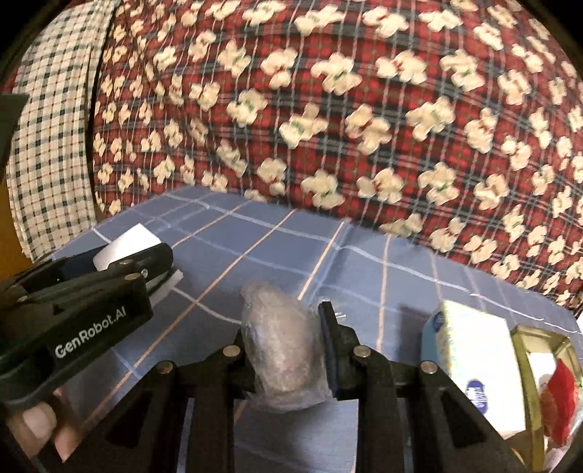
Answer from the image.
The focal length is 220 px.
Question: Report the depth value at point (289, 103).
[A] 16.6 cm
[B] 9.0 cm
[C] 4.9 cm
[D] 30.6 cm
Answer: D

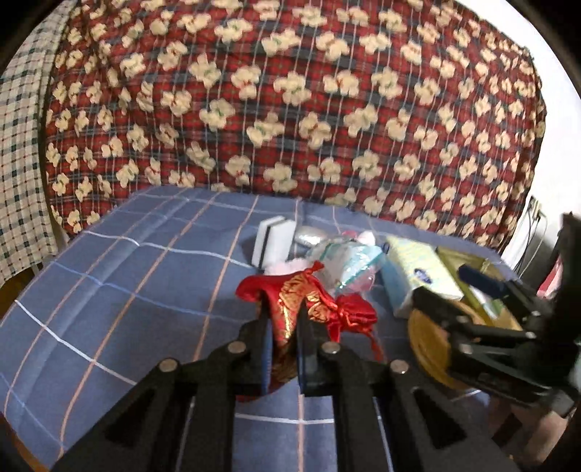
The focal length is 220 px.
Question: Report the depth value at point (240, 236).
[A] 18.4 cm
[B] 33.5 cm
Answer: B

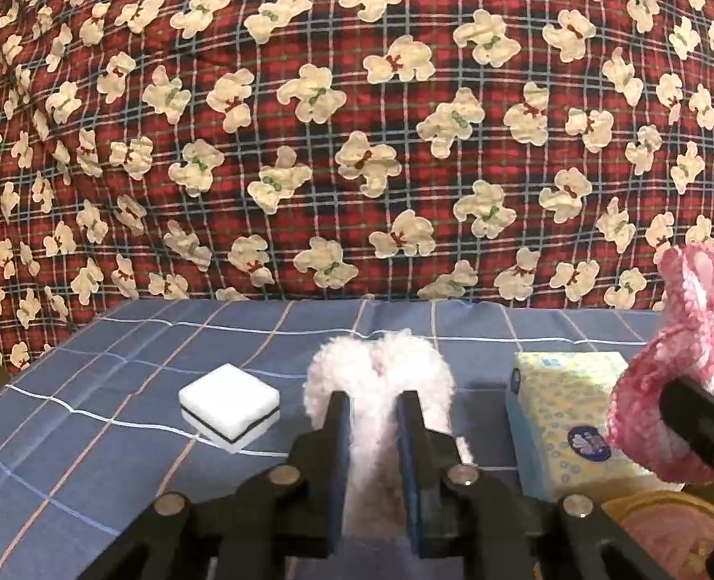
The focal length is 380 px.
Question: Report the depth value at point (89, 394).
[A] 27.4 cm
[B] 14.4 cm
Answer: A

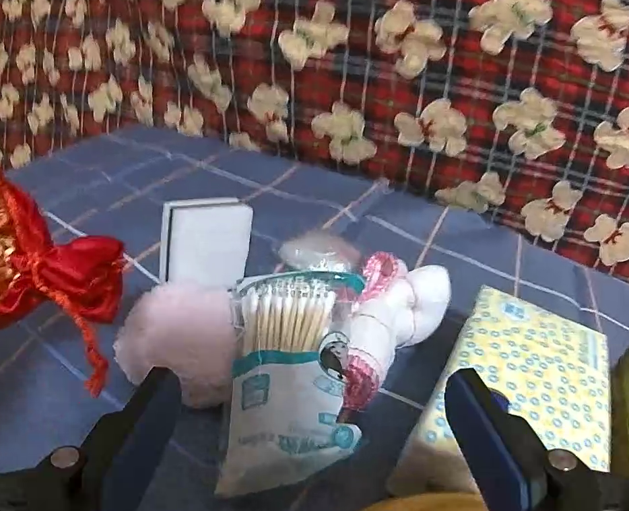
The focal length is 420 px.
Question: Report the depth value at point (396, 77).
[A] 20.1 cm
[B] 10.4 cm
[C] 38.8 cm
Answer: C

